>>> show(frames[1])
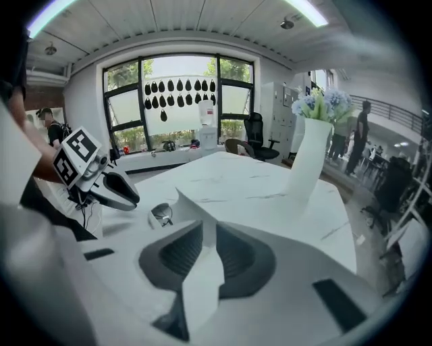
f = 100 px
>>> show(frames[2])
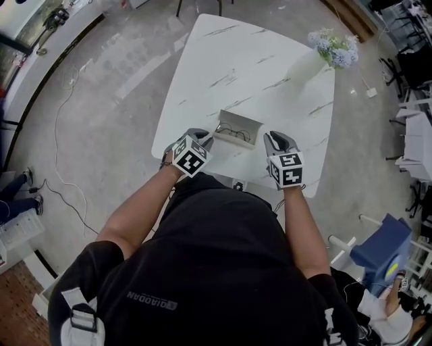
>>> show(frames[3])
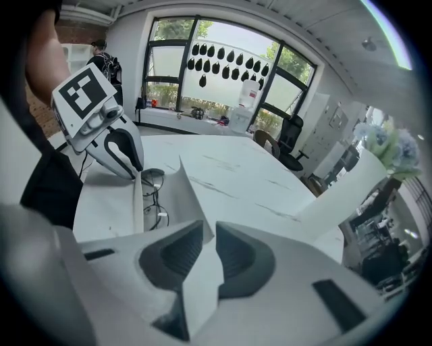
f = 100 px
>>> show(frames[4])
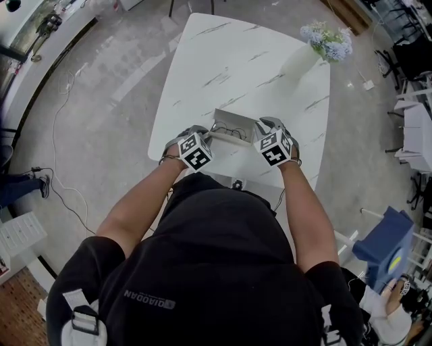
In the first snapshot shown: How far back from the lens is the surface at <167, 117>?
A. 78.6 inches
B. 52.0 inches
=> A
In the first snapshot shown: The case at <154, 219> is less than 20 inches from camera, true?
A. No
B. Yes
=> B
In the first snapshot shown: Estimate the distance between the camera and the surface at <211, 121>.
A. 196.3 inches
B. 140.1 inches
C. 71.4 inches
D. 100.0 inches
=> C
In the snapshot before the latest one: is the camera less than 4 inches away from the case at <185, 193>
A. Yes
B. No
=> B
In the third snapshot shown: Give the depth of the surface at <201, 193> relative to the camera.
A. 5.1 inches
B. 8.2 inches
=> B
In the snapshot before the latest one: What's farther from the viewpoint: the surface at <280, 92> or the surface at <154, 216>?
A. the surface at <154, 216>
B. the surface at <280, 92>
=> B
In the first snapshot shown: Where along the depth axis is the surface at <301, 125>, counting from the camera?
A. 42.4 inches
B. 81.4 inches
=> B
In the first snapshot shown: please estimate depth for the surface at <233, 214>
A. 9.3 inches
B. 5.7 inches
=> A
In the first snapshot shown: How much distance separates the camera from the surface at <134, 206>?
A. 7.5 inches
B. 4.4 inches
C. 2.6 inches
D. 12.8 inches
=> A
